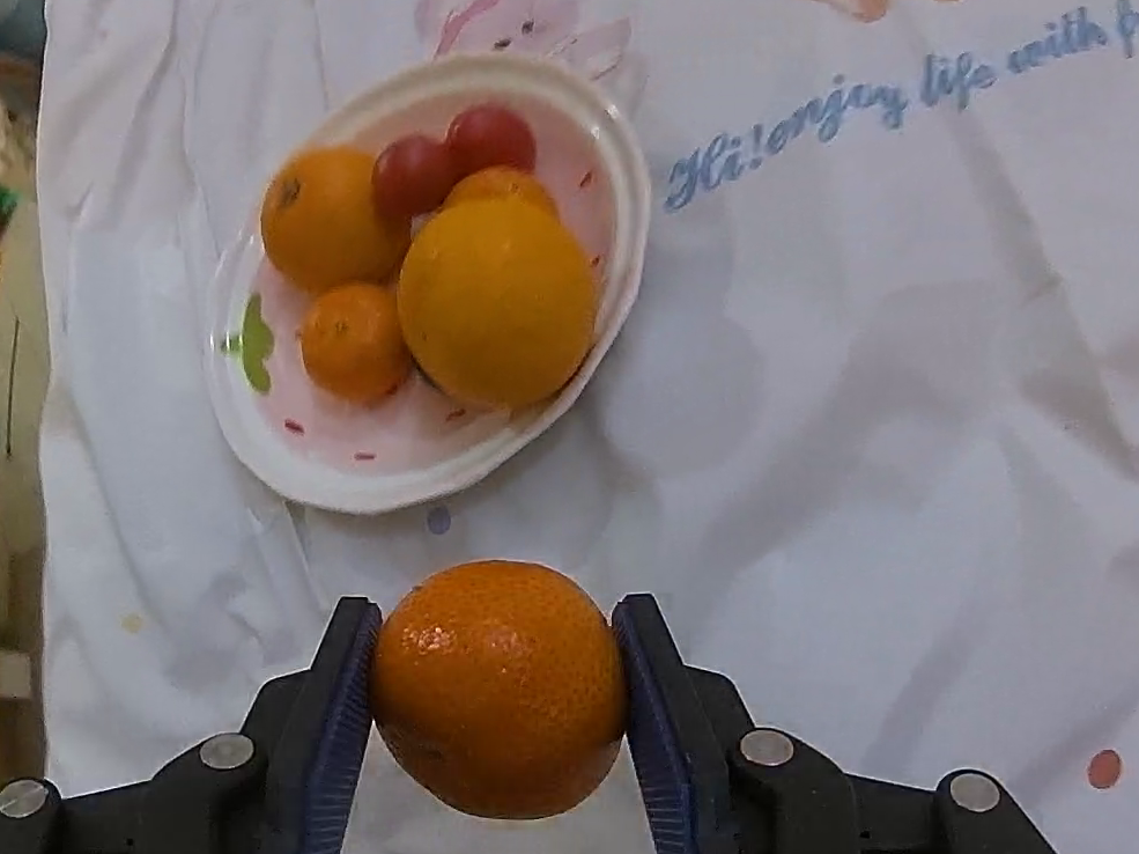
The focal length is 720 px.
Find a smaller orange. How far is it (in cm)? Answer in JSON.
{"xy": [354, 352], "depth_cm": 25.1}
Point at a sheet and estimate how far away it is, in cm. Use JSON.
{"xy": [1010, 420], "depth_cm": 15.9}
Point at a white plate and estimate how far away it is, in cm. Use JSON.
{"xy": [323, 451], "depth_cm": 26.5}
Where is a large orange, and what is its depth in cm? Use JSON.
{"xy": [496, 670], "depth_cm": 9.5}
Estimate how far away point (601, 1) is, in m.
0.263
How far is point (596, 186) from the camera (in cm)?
24.3
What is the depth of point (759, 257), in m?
0.206
